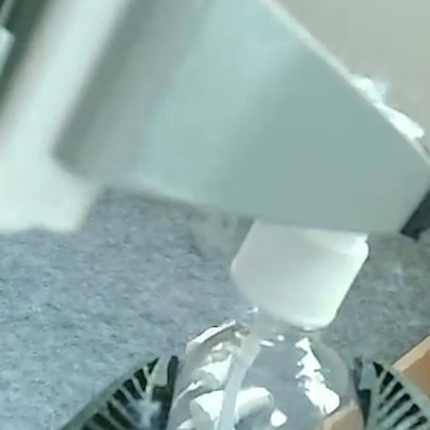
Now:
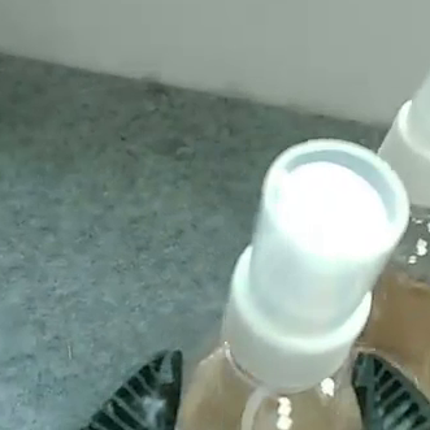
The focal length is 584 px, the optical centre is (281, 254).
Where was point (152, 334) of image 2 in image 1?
[367, 330]
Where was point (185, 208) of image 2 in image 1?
[391, 258]
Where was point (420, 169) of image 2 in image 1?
out of view
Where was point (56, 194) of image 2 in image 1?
hidden
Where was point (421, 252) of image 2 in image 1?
out of view
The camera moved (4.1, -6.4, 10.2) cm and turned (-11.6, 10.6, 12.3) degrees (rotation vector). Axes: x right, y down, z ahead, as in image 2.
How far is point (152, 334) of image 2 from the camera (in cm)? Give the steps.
In image 1: (367, 330)
Lens distortion: small
Corrected for the turn = (367, 330) rotated by (11.6, -10.6, -12.3) degrees = (260, 203)
Parallax in y = 203 - 334 = -131 px
Pixels from centre = 203 - 254 = -51 px
Depth = (focal length × move down - pixels from centre × move ahead) / parallax = (584 × (-6.4) - (-51) × 10.2) / (-131) = (-3737.6 - (-520.2)) / (-131) = -3217.4 / (-131) = 24.6 cm
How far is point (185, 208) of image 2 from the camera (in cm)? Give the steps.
In image 1: (391, 258)
Lens distortion: small
Corrected for the turn = (391, 258) rotated by (11.6, -10.6, -12.3) degrees = (269, 128)
Parallax in x = 269 - 185 = 84 px
Pixels from centre = 269 - 281 = -12 px
Depth = (focal length × move right - pixels from centre × move ahead) / parallax = (584 × 4.1 - (-12) × 10.2) / 84 = (2394.4 - (-122.4)) / 84 = 2516.8 / 84 = 30.0 cm
